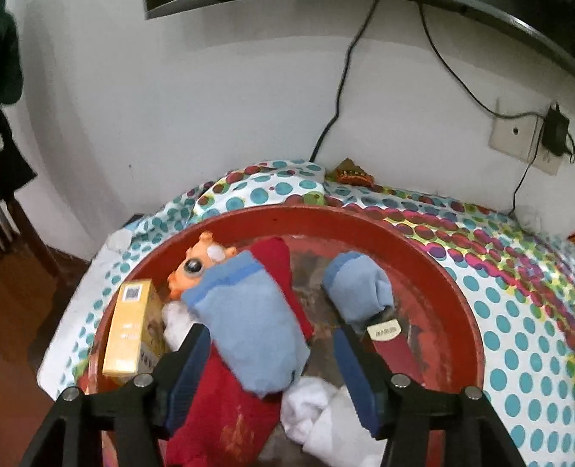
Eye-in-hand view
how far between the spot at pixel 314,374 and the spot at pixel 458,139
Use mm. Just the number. 390
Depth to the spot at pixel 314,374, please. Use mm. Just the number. 188
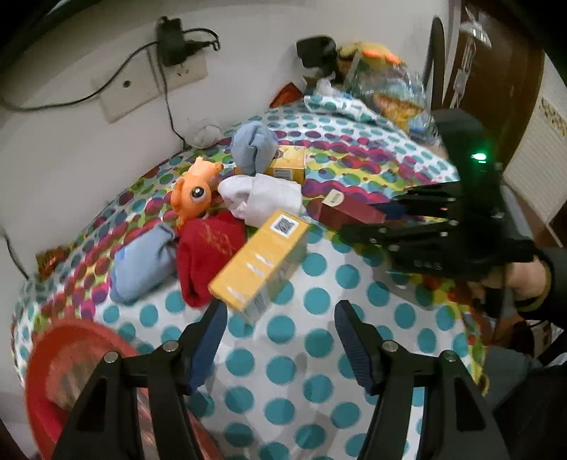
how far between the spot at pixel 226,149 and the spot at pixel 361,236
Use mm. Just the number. 254
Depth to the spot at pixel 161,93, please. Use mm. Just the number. 228
